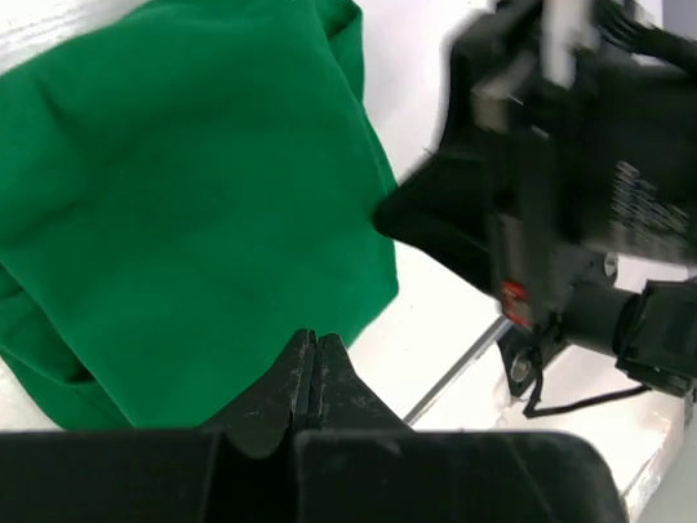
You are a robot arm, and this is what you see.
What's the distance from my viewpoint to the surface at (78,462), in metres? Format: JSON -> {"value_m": 0.032}
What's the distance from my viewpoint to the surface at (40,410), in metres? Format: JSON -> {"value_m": 0.208}
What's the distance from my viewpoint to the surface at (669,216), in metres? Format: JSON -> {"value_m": 0.129}
